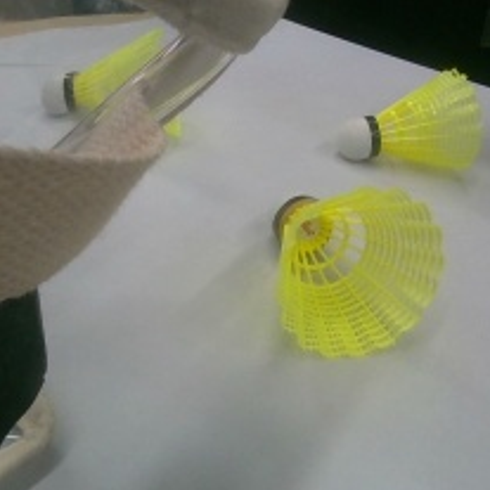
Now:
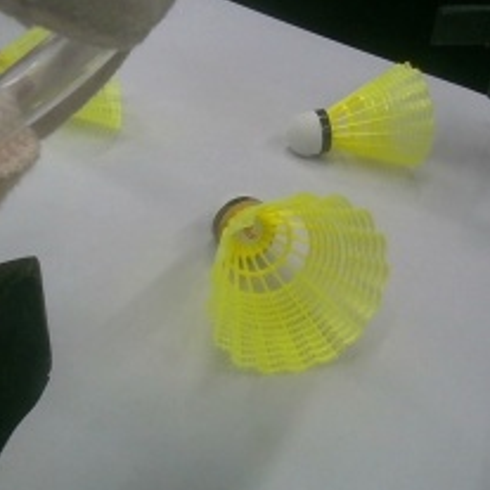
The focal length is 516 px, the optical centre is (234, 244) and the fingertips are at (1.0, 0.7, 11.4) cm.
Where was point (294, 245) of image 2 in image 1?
[351, 239]
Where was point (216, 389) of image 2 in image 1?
[283, 370]
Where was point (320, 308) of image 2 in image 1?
[378, 298]
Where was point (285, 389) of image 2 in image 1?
[346, 371]
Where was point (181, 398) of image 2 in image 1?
[250, 377]
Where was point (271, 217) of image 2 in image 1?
[329, 214]
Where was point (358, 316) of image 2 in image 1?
[415, 304]
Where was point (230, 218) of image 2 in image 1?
[291, 215]
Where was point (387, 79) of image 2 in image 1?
[434, 85]
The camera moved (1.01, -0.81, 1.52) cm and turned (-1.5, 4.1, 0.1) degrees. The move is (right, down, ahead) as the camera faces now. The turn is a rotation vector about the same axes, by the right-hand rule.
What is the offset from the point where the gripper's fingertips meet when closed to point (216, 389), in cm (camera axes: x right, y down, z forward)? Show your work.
In image 1: (283, 370)
Lens distortion: small
Corrected for the turn = (283, 370) rotated by (1.5, -4.1, -0.1) degrees = (246, 355)
Disparity in y = 355 - 389 = -34 px
Pixels from centre = 355 - 244 = 111 px
Depth = (focal length * move down - pixels from centre * move ahead) / disparity = (516 * (-0.81) - 111 * 1.52) / (-34) = (-417.96 - 168.72) / (-34) = -586.68 / (-34) = 17.3 cm
Right of the camera = (x - centre x) * depth / focal length = (216 - 234) * 17.3 / 516 = -0.6 cm
Down from the camera = (y - centre y) * depth / focal length = (389 - 244) * 17.3 / 516 = 4.9 cm
From the fingertips = (right, down, depth) - fingertips = (-0.6, 4.9, 17.3) - (1.0, 0.7, 11.4) = (-1.6, 4.2, 5.9) cm
Would closing now pinch that exact spot? no
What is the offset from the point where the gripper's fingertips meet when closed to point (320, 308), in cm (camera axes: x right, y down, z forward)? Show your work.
In image 1: (378, 298)
Lens distortion: small
Corrected for the turn = (378, 298) rotated by (1.5, -4.1, -0.1) degrees = (339, 283)
Disparity in y = 283 - 308 = -25 px
Pixels from centre = 283 - 244 = 39 px
Depth = (focal length * move down - pixels from centre * move ahead) / disparity = (516 * (-0.81) - 39 * 1.52) / (-25) = (-417.96 - 59.28) / (-25) = -477.24 / (-25) = 19.1 cm
Right of the camera = (x - centre x) * depth / focal length = (320 - 234) * 19.1 / 516 = 3.2 cm
Down from the camera = (y - centre y) * depth / focal length = (308 - 244) * 19.1 / 516 = 2.4 cm
From the fingertips = (right, down, depth) - fingertips = (3.2, 2.4, 19.1) - (1.0, 0.7, 11.4) = (2.2, 1.7, 7.7) cm
Would closing now pinch that exact spot? no
